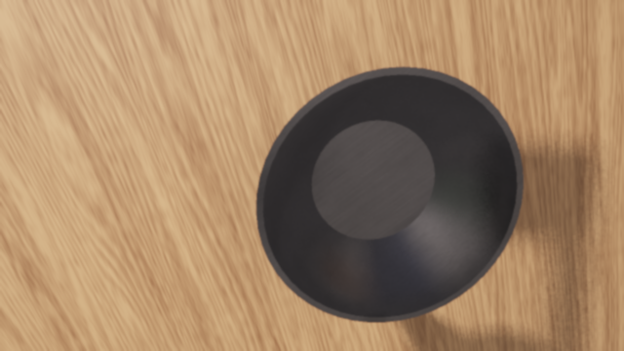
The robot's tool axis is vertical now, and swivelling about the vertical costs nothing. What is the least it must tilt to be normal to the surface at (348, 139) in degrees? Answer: 0
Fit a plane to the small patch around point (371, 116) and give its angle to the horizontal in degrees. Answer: 47
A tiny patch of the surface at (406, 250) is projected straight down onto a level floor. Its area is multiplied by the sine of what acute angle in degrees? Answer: 41
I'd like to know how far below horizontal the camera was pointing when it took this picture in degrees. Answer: 71
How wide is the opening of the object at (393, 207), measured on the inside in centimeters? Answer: 10.6
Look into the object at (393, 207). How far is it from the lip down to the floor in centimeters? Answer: 3.2
